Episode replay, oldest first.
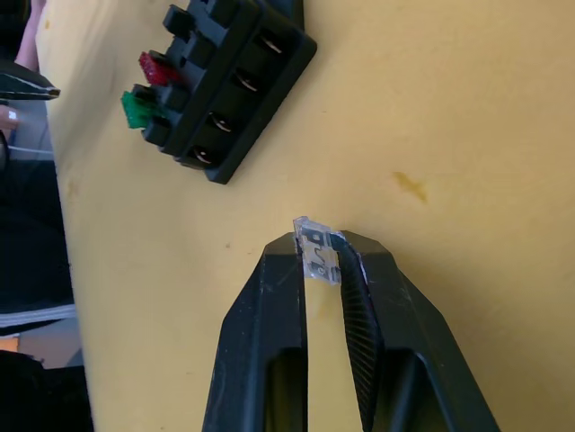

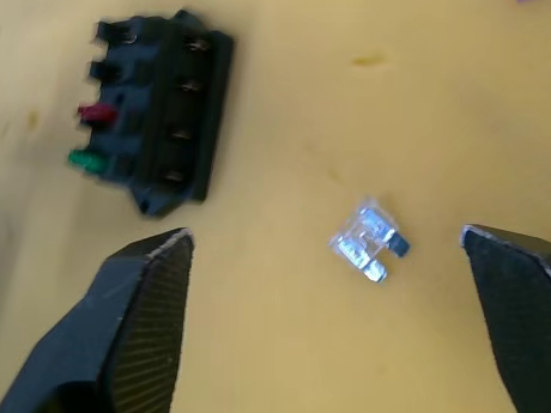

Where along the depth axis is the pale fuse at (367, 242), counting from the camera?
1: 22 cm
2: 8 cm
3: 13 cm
3
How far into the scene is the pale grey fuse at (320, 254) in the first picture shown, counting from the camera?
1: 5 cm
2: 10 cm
2
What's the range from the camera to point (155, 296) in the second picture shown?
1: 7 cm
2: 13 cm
1
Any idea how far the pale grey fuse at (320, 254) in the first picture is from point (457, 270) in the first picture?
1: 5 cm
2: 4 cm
2
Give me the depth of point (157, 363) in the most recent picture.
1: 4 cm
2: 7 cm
2
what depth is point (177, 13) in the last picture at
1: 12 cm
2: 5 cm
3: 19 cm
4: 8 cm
3
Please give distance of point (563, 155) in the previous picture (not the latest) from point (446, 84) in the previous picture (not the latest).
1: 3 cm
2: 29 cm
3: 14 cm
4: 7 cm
1
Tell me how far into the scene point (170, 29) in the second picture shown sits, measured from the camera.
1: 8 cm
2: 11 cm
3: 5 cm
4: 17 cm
4
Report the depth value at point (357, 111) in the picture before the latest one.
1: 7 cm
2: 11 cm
2
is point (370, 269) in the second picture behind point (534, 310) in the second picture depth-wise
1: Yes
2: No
1
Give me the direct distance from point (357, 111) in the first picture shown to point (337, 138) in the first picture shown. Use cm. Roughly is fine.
1 cm
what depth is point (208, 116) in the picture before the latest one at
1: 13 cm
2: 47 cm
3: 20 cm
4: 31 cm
1
